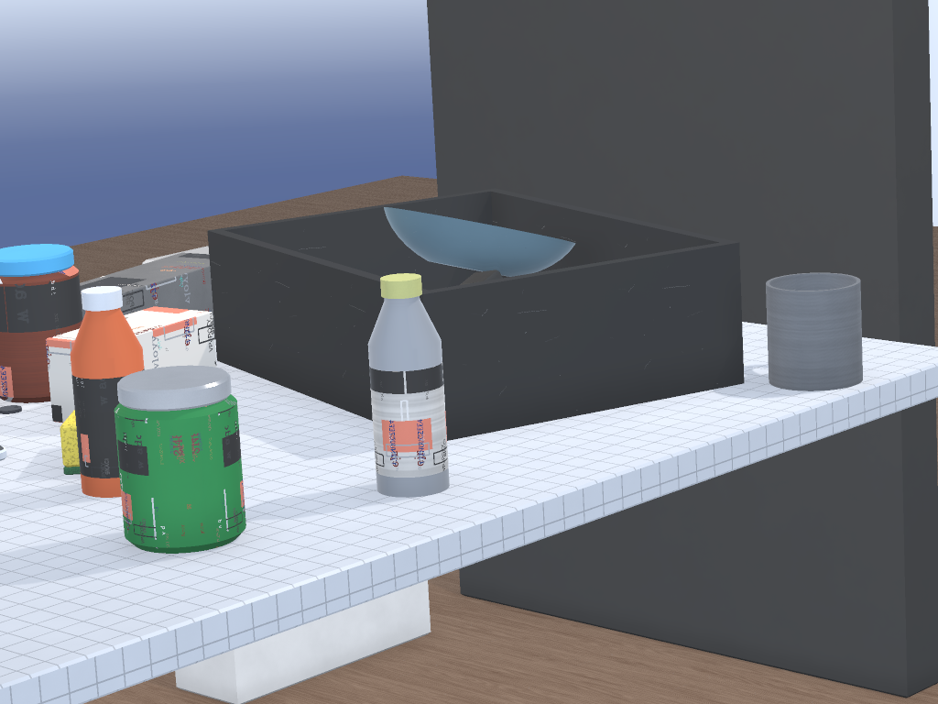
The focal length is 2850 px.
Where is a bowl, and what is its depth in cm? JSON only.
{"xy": [475, 243], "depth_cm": 244.3}
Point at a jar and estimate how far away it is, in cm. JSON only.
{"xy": [179, 459], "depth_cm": 195.9}
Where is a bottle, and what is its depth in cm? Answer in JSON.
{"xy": [408, 393], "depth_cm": 207.3}
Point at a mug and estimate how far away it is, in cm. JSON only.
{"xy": [814, 331], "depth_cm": 233.4}
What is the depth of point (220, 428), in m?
1.970
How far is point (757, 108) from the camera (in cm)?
390.2
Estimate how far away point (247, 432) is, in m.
2.313
